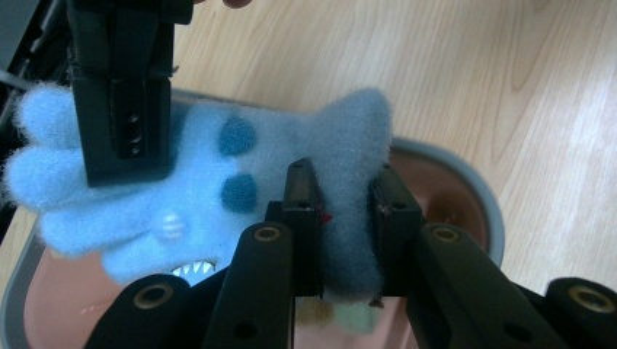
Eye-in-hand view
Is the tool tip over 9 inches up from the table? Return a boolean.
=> false
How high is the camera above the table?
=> The camera is at 8.7 inches.
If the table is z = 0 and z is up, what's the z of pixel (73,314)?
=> It's 1.9 inches up.
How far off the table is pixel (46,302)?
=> Its height is 2.6 inches.
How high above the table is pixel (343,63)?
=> Its height is 0.0 inches.
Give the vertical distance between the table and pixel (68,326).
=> Its height is 2.2 inches.
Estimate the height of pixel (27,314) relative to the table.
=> It's 3.0 inches up.
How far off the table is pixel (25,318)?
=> Its height is 3.1 inches.
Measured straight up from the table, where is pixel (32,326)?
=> Its height is 2.9 inches.
